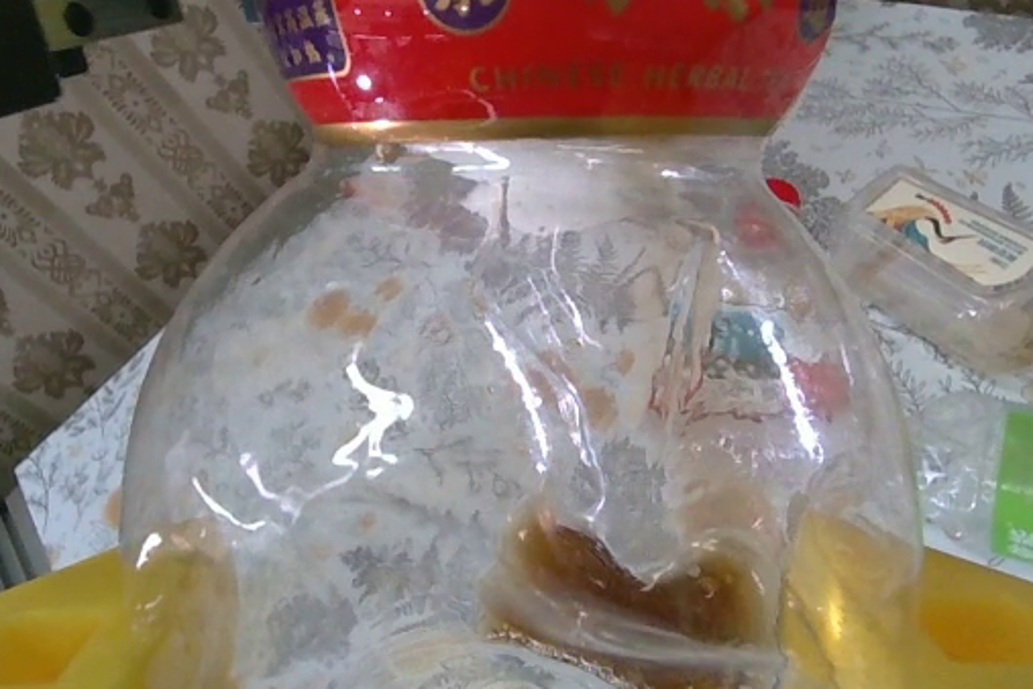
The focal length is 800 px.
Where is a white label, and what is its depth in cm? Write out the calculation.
Location: (976, 245)
Endpoints: (884, 192), (1025, 273)
Size in pixels = sqrt((1025 - 884)^2 + (273 - 192)^2) = 163 px
True size: about 7.5 cm
Distance = focal length * true size / size in pixels = 800 * 7.5 / 163 = 36.8 cm
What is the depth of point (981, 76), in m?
0.501
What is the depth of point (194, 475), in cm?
7.1
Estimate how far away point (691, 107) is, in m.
0.068
